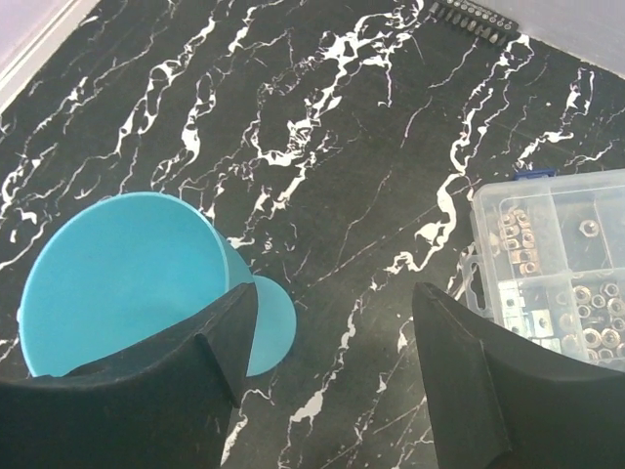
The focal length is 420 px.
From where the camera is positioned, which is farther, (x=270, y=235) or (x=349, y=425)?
(x=270, y=235)

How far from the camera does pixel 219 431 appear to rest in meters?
0.109

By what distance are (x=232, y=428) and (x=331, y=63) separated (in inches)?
12.11

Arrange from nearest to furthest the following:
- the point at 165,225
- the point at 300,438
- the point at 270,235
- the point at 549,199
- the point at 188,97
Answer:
1. the point at 165,225
2. the point at 549,199
3. the point at 300,438
4. the point at 270,235
5. the point at 188,97

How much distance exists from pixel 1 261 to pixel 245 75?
0.849ft

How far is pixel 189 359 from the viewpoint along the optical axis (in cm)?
9.0

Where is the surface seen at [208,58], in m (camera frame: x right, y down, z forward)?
(-0.095, -0.161, 0.394)

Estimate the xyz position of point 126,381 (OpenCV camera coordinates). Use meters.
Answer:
(-0.028, 0.022, 0.066)

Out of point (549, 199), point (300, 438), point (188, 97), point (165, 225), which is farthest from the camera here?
point (188, 97)

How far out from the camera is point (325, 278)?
0.323 m

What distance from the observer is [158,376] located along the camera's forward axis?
7.6cm

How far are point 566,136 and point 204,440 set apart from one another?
1.140 feet

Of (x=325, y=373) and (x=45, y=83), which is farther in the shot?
(x=45, y=83)

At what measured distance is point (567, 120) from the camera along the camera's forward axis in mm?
331

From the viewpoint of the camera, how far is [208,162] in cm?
36.4

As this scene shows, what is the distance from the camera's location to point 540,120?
334 millimetres

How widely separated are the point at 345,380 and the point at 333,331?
3.5 centimetres

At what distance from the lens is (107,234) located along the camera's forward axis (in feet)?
0.613

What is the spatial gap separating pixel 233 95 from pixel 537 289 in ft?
0.955

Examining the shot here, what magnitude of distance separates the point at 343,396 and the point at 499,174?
208 mm

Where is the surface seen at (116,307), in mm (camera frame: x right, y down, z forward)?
(-93, 35, 207)

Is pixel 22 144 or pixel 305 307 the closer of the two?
pixel 305 307

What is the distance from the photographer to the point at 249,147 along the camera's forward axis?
1.192 feet
